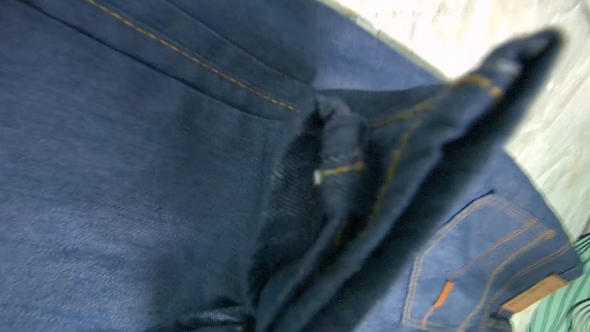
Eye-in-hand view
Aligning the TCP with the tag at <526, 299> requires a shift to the right.
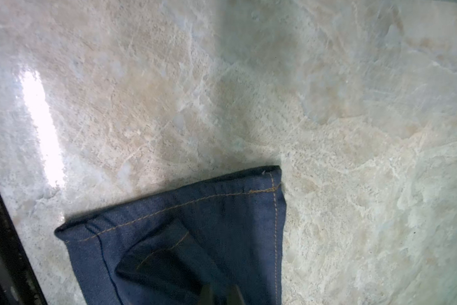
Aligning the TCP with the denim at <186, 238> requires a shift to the left.
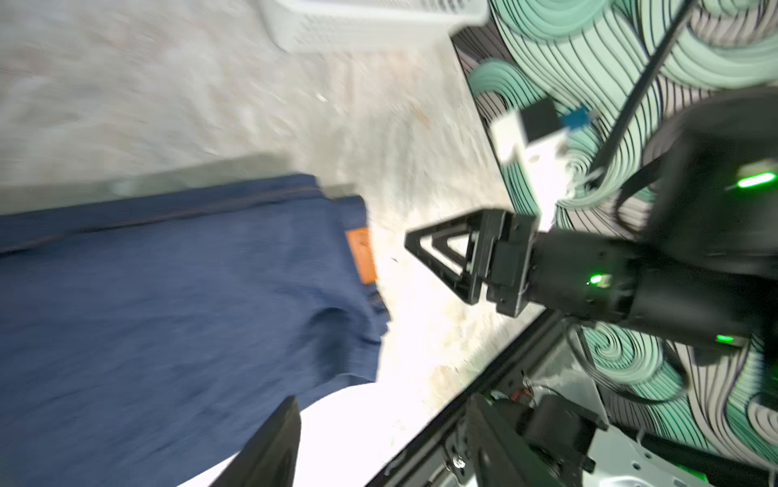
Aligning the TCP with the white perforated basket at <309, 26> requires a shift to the left.
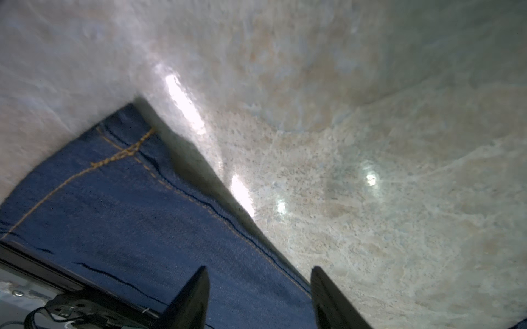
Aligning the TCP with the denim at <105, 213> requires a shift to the left.
